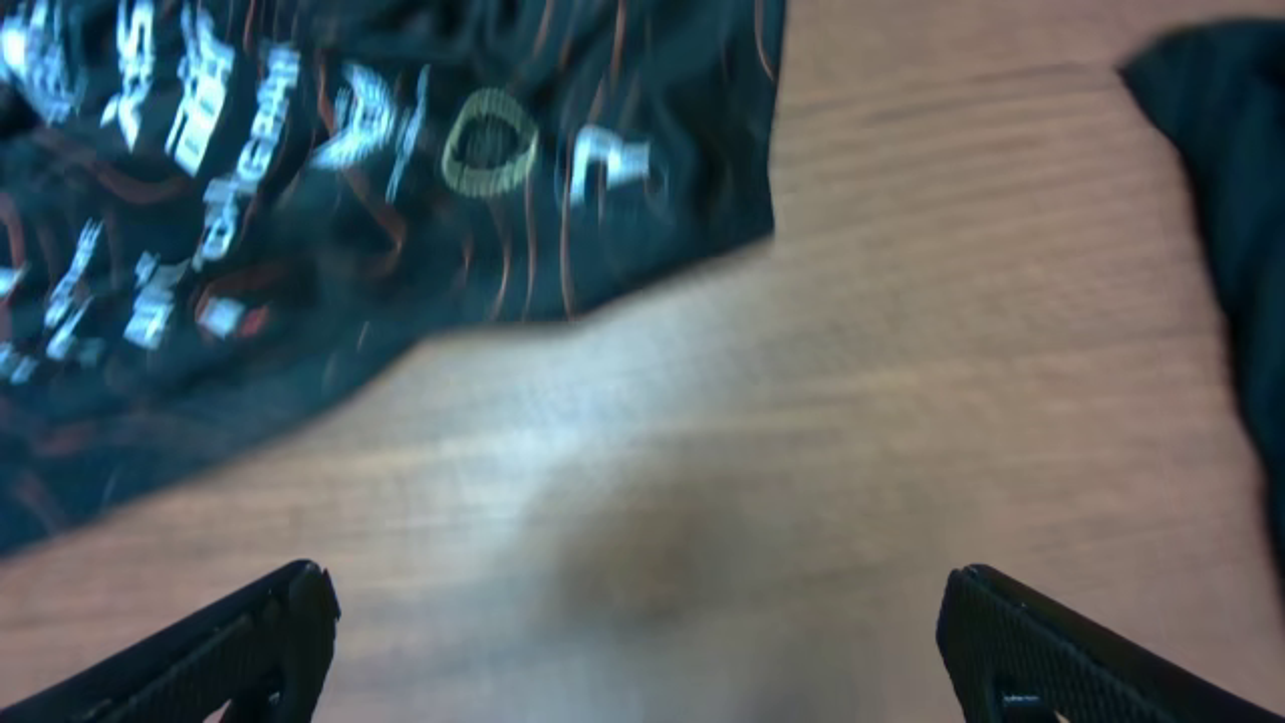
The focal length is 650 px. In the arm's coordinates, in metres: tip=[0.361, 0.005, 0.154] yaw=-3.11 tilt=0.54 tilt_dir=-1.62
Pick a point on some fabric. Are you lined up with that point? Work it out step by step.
Fabric: pixel (324, 179)
Where the gripper would land: (619, 491)
Error right in the image ≈ -0.117 m
Error up in the image ≈ 0.122 m
Image right, in the arm's axes = (cos(yaw), sin(yaw)) = (cos(-3.11), sin(-3.11)) = (-1.000, -0.032)
Image up, in the arm's axes = (-sin(yaw), cos(yaw)) = (0.032, -1.000)
Move = error right * image right + error up * image up = -0.117 * (-1.000, -0.032) + 0.122 * (0.032, -1.000) = (0.121, -0.118) m
Goal = tip + move = (0.361, 0.005) + (0.121, -0.118) = (0.482, -0.113) m
Length of the move = sqrt(0.121^2 + (-0.118)^2) = 0.169 m
Lined up (within 0.02 m)? 0.169 >= 0.02, so no
